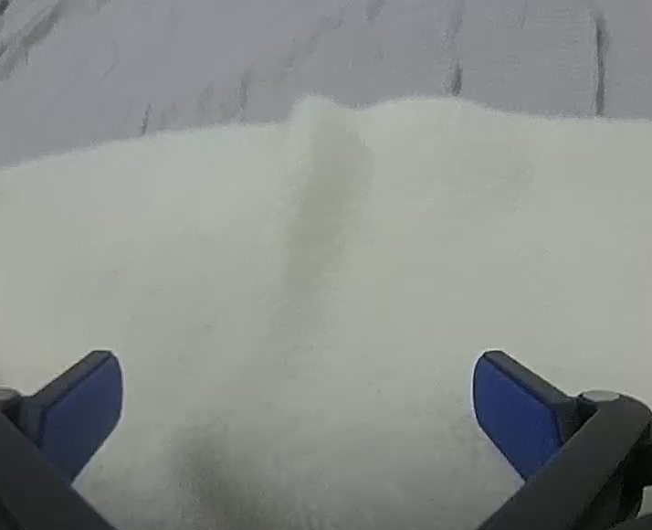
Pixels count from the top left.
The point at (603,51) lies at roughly 40.3 centimeters from the camera.
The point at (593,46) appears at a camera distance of 40.7 centimeters.
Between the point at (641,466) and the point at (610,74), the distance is 35.9 centimeters.
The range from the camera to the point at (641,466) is 8.5 centimeters.
